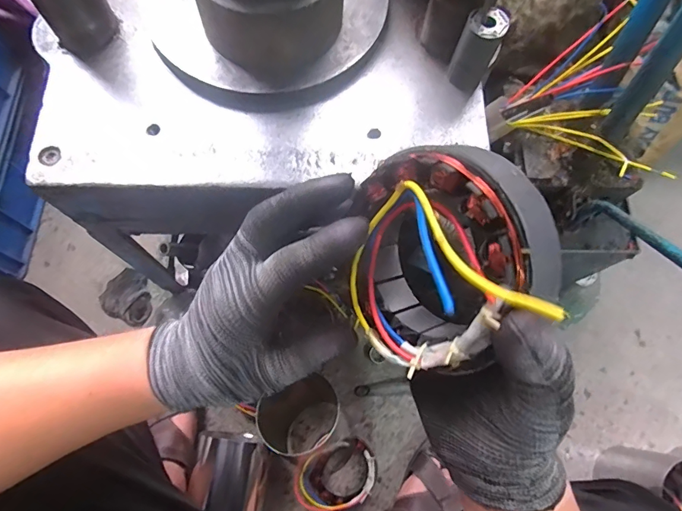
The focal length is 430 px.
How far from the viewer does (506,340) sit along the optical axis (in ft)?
0.575

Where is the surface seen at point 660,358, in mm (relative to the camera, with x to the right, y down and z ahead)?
(619, 201, 841)

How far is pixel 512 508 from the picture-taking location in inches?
9.16

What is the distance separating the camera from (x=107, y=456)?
40.1cm

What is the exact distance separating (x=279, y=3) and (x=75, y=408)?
0.356 meters

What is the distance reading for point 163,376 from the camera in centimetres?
27.6

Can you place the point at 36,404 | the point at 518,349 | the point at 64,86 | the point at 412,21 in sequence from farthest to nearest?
the point at 412,21 → the point at 64,86 → the point at 36,404 → the point at 518,349

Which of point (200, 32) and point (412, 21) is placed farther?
point (412, 21)

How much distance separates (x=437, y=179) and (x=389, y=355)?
97 mm

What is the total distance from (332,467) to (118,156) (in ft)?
1.925

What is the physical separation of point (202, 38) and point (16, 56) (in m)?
0.578

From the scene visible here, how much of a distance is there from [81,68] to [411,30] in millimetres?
364

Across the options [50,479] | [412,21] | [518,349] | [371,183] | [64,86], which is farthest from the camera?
[412,21]

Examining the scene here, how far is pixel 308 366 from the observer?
0.254 m

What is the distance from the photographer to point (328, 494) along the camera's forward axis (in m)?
0.700

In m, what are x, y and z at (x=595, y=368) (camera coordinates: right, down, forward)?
(0.483, 0.217, 0.824)

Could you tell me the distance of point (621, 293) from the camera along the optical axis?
2.867 feet

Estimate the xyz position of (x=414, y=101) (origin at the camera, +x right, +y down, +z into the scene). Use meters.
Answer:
(0.079, -0.166, 0.465)

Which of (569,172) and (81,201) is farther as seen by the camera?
(569,172)

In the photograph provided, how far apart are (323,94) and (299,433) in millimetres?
579

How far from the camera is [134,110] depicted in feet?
1.448

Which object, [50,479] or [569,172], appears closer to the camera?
[50,479]

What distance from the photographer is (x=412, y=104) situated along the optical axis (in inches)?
18.28
